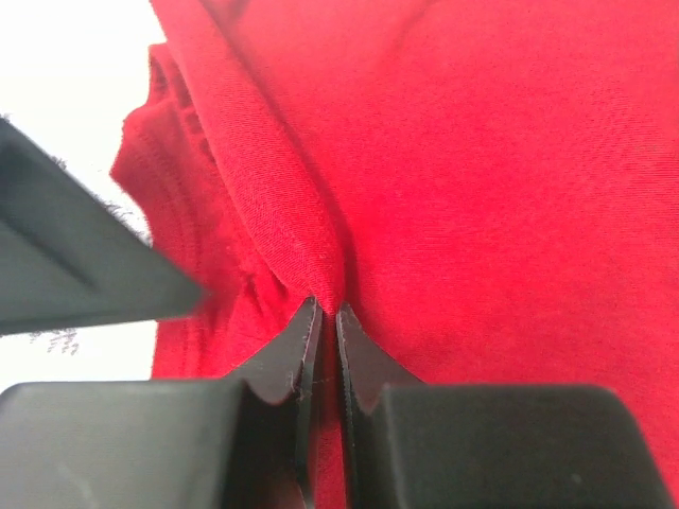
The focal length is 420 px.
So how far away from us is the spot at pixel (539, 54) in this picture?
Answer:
Roughly 0.164 m.
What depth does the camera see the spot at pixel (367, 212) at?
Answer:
Roughly 0.167 m.
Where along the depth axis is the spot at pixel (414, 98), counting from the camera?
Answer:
Roughly 0.173 m.
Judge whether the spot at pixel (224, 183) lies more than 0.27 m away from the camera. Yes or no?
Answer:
No.
